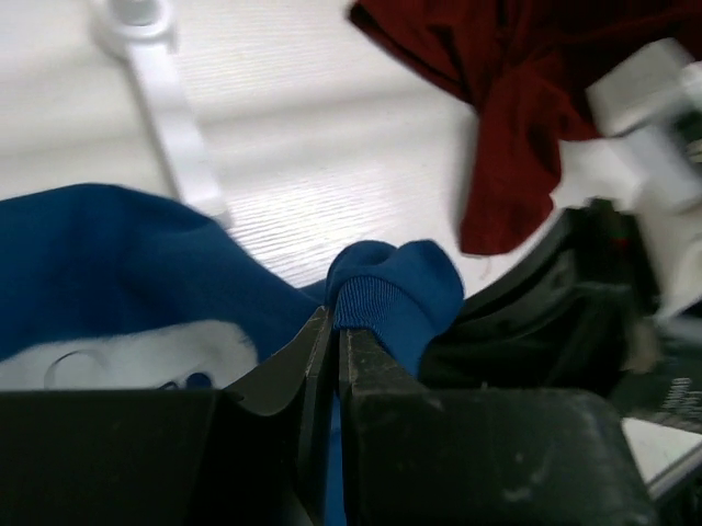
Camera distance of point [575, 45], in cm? 42.1 centimetres
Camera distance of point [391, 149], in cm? 39.6 centimetres
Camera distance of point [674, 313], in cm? 15.1 centimetres
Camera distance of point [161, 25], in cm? 32.5 centimetres
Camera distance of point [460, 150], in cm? 42.2 centimetres
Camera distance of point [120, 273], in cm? 27.4 centimetres
